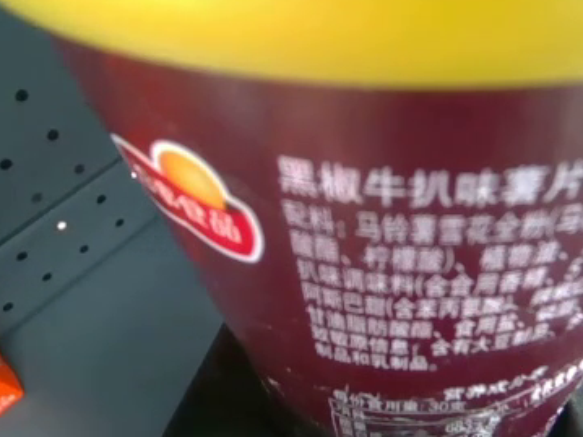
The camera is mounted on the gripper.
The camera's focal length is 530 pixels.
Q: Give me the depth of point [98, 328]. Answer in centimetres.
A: 30.9cm
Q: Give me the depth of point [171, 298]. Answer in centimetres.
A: 31.3cm
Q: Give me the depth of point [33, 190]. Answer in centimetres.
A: 28.1cm
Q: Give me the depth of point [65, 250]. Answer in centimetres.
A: 31.2cm
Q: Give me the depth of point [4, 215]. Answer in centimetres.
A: 27.7cm
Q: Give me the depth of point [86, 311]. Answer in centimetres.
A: 31.6cm
